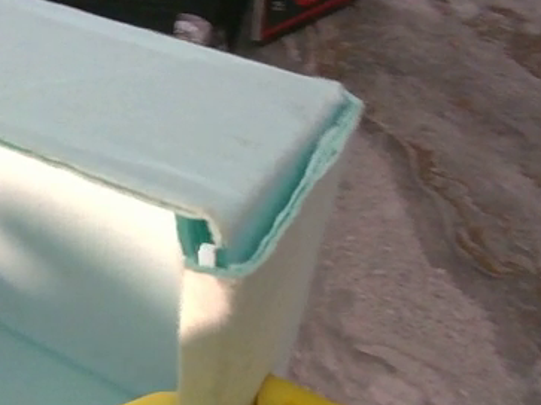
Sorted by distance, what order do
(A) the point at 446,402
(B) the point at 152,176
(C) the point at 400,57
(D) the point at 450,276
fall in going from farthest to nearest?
(C) the point at 400,57 > (D) the point at 450,276 > (A) the point at 446,402 > (B) the point at 152,176

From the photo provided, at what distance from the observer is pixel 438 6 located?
0.358 meters

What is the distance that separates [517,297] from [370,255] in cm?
7.2

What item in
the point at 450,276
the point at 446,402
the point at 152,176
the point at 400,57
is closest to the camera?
the point at 152,176

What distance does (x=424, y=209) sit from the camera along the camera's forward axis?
314 millimetres

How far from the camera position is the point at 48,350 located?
6.06 inches

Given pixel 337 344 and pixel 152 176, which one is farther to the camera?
pixel 337 344

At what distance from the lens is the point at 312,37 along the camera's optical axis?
358 mm

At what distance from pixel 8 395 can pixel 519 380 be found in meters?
0.230

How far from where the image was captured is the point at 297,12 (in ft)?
1.172

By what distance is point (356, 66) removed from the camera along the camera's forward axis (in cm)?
34.9

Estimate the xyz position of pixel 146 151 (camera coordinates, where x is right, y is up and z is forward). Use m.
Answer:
(-0.014, 0.006, 0.065)

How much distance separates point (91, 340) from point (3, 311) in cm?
2.9

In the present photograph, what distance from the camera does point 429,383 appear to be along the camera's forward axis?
0.931 feet

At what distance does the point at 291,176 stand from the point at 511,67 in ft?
1.013

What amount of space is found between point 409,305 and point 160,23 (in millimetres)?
190

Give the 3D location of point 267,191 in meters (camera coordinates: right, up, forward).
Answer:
(0.000, 0.001, 0.065)

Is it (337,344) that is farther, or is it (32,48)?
(337,344)

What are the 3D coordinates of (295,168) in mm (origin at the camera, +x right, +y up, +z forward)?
(3, 4, 70)

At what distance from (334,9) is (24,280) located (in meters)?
0.275

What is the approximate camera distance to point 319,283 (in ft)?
0.999

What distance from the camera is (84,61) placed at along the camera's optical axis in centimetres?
7.6

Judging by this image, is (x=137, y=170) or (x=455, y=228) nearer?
(x=137, y=170)
